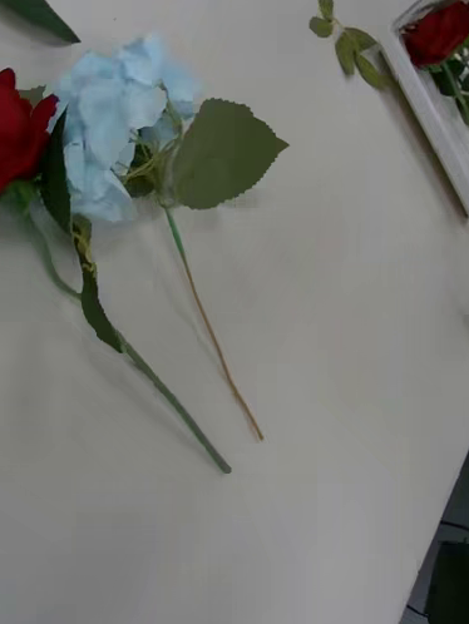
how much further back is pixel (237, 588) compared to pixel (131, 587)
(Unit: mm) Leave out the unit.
50

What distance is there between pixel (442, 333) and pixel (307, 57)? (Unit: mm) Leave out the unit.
384

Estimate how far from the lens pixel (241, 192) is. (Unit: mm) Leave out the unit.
426

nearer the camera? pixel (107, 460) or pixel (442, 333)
pixel (107, 460)

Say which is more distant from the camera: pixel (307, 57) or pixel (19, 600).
pixel (307, 57)

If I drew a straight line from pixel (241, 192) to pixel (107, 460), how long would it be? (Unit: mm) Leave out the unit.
245

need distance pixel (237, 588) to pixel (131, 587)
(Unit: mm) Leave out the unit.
88

